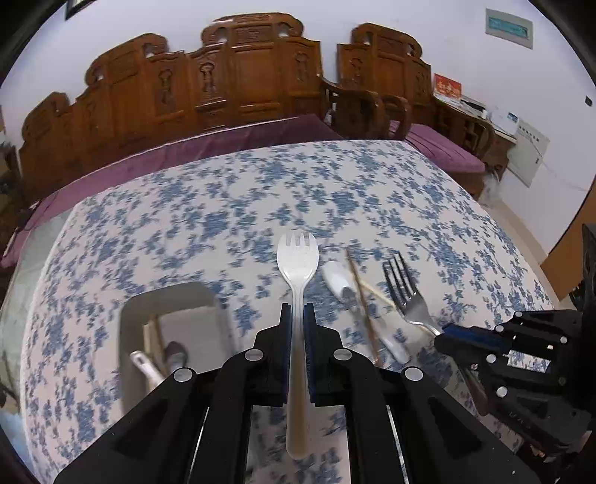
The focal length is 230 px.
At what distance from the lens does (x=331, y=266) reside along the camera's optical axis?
28.3 centimetres

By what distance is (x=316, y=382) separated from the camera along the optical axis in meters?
0.069

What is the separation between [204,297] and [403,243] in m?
0.299

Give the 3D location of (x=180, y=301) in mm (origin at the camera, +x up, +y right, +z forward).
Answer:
(-57, -138, 242)

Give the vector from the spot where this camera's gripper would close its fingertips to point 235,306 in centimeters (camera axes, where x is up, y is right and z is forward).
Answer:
(-3.1, -7.6, 13.7)

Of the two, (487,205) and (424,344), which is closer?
(424,344)

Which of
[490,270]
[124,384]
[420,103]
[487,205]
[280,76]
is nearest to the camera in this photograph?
[124,384]

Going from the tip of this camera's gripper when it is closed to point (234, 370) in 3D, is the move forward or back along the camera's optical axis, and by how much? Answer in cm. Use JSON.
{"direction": "back", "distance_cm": 5.9}

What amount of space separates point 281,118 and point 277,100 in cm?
10.5

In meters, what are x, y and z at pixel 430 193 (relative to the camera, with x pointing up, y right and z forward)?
(0.136, 0.300, 0.442)

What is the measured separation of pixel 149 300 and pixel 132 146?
1.149 meters

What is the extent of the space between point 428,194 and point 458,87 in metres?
1.526

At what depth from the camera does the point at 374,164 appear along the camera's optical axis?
0.506 meters

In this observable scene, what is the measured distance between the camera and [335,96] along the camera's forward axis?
87.3 cm

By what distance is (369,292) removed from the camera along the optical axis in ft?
0.929

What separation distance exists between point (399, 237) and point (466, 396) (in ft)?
0.868

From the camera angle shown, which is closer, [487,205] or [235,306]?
[235,306]

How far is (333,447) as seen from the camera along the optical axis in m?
0.164

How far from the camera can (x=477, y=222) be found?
0.385 metres

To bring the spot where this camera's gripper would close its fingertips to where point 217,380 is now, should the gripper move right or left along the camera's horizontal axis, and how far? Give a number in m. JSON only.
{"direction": "left", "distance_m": 0.027}

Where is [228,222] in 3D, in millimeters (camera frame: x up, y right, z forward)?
(52, -115, 366)

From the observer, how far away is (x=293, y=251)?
0.168 metres

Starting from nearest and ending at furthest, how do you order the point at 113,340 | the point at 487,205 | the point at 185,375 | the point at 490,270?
the point at 185,375 < the point at 113,340 < the point at 490,270 < the point at 487,205

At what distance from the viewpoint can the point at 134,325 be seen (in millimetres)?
214

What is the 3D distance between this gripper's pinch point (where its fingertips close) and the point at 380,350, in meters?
0.158

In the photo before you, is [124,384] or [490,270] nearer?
[124,384]

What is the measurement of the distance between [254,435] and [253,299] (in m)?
0.163
